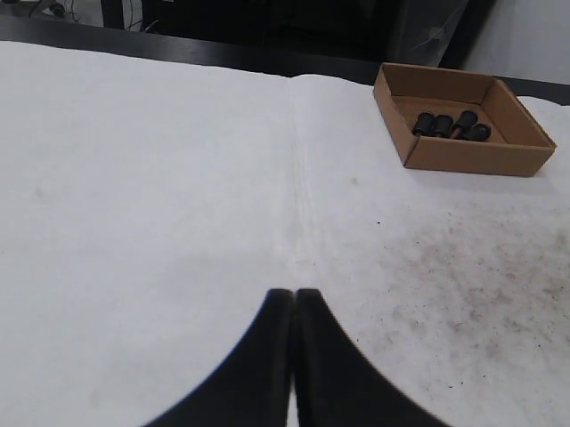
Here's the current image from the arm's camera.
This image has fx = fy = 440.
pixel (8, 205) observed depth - 33.1 cm
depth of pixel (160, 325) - 28.3 cm
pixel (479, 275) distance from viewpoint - 36.5 cm
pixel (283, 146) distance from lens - 44.3 cm
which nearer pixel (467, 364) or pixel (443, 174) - pixel (467, 364)
